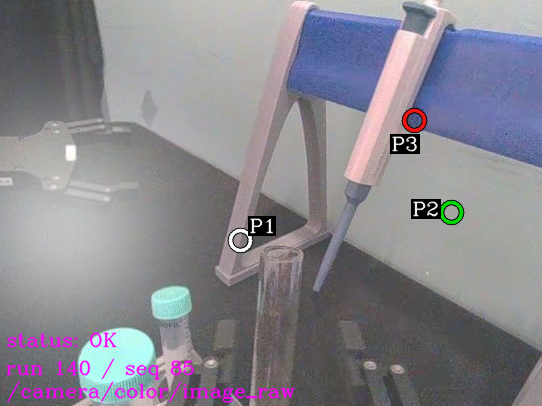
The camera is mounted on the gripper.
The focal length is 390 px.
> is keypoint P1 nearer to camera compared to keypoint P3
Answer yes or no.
no
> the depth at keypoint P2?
Approximately 0.402 meters.
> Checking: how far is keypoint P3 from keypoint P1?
Around 0.203 meters, point to point.
